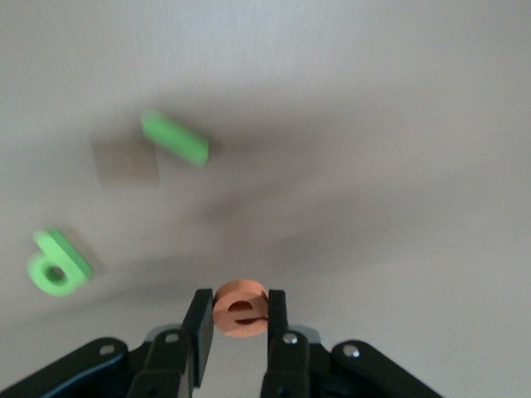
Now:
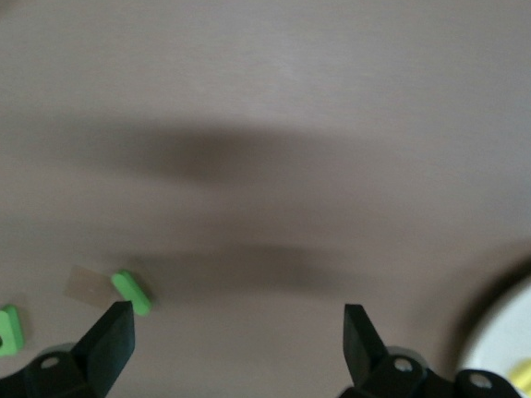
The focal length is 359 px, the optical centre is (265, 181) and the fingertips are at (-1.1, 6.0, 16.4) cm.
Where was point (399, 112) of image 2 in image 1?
out of view
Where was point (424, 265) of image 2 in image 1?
out of view
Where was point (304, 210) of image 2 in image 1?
out of view
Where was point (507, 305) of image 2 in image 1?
out of view
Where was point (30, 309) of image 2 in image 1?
[74, 224]
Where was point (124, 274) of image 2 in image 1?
[155, 116]
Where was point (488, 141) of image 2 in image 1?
out of view
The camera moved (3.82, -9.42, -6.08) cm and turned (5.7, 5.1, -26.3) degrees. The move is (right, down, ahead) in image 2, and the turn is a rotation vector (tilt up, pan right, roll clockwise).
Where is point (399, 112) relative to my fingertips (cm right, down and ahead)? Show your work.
Match in image 1: out of view, so can't triangulate
Estimated depth ≈ 21.6 cm
Right of the camera = (x - centre x) × depth / focal length = (399 - 265) × 21.6 / 359 = 8.1 cm
Down from the camera = (y - centre y) × depth / focal length = (112 - 181) × 21.6 / 359 = -4.2 cm
From the fingertips = (right, down, depth) - fingertips = (8.1, -4.2, 21.6) - (-1.1, 6.0, 16.4) = (9.2, -10.2, 5.2) cm
Between the fingers? no
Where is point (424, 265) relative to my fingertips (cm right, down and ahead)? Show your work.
Match in image 1: out of view, so can't triangulate
Estimated depth ≈ 23.6 cm
Right of the camera = (x - centre x) × depth / focal length = (424 - 265) × 23.6 / 359 = 10.5 cm
Down from the camera = (y - centre y) × depth / focal length = (265 - 181) × 23.6 / 359 = 5.5 cm
From the fingertips = (right, down, depth) - fingertips = (10.5, 5.5, 23.6) - (-1.1, 6.0, 16.4) = (11.6, -0.5, 7.2) cm
Between the fingers? no
